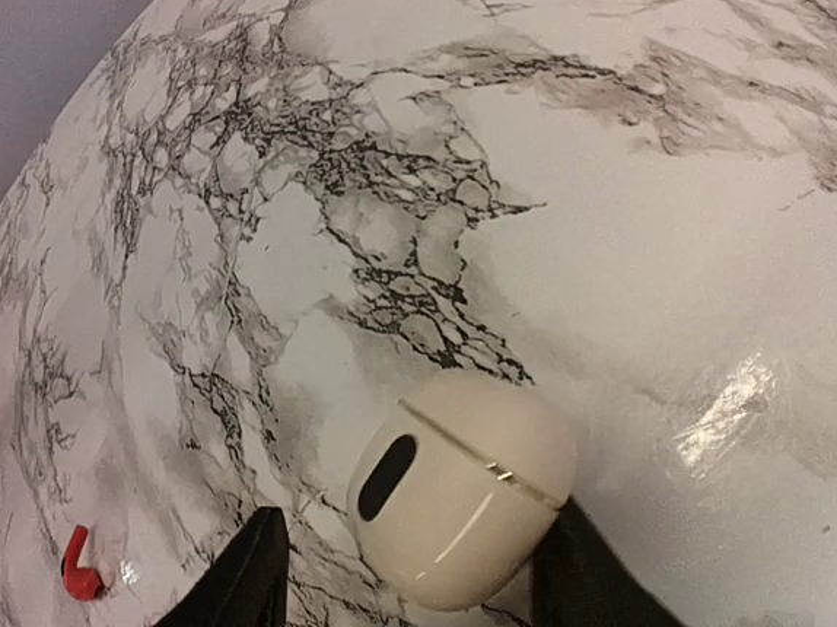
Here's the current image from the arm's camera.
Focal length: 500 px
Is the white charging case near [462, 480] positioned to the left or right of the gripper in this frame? right
